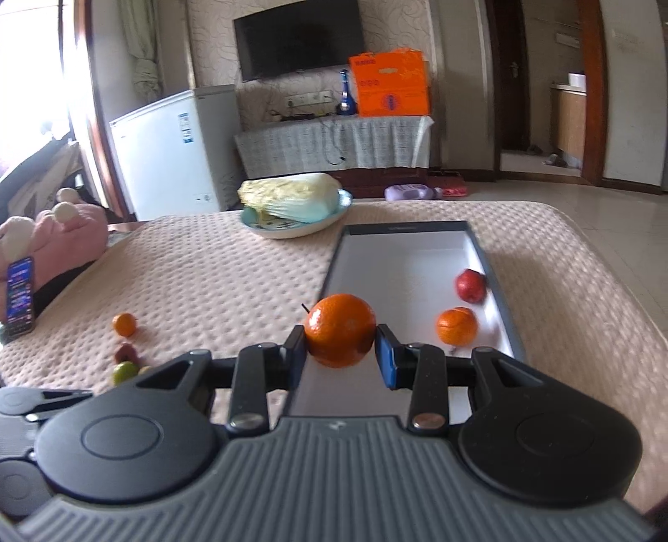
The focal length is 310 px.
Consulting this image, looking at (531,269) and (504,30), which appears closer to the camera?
(531,269)

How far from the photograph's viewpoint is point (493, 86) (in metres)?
1.66

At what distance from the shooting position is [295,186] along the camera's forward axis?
0.50m

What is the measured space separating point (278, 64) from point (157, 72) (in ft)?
3.79

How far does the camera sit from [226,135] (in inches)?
74.77

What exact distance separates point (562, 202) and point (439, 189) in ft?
3.03

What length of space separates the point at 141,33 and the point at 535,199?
129.04 inches

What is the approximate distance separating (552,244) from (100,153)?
8.812ft

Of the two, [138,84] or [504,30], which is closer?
[138,84]

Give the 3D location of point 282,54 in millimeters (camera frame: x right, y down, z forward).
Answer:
(-392, -1398, 1800)

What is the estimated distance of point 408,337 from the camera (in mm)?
283

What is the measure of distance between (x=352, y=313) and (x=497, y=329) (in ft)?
0.64

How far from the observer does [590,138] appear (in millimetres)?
1732

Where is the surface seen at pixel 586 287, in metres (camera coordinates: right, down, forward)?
(0.306, 0.039, 0.291)

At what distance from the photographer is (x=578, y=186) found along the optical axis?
1.90 metres

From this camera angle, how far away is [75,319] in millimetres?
358

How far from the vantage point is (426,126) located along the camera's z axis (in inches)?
60.79

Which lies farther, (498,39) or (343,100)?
(498,39)

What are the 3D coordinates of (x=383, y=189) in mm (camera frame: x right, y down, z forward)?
(270, -397, 1822)

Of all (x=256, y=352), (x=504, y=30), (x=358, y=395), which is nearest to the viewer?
(x=256, y=352)

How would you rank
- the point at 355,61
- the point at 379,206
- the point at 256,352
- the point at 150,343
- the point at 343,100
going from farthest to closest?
the point at 343,100 → the point at 355,61 → the point at 379,206 → the point at 150,343 → the point at 256,352

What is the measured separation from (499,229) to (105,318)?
24.64 inches

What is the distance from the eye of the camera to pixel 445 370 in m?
0.08
